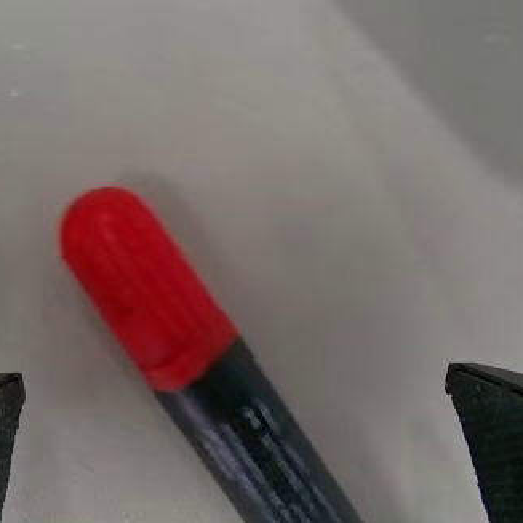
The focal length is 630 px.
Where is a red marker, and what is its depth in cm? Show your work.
Position in the image: (149, 291)
Opposite edges: (224, 491), (304, 436)
Size in the image = √((304 − 224)² + (491 − 436)²) = 97 px
Physical size ≈ 1.7 cm
Distance from the camera = focal length × physical size / size in the image = 630 × 1.7 / 97 = 11.0 cm
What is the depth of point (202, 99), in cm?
12.4
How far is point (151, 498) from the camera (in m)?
0.121
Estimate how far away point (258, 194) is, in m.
0.127
